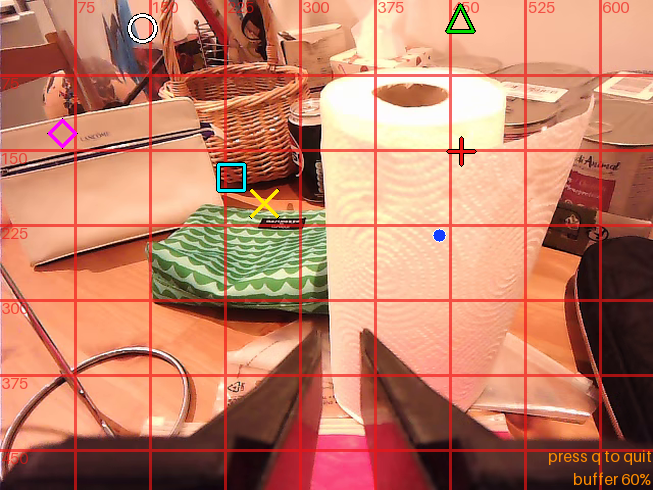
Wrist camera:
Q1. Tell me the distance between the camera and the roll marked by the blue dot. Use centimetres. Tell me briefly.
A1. Roughly 20.6 centimeters.

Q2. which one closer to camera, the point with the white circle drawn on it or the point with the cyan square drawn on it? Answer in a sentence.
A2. The point with the cyan square drawn on it is nearer.

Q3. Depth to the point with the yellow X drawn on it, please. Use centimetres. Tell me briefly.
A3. Close to 59.5 centimeters.

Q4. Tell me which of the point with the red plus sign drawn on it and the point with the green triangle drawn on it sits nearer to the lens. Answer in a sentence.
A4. The point with the red plus sign drawn on it, by the look of it.

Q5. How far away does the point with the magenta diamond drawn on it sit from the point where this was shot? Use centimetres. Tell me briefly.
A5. Approximately 49.0 centimeters.

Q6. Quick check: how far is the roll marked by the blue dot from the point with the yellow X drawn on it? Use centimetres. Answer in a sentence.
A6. I'd say 41.5 centimeters.

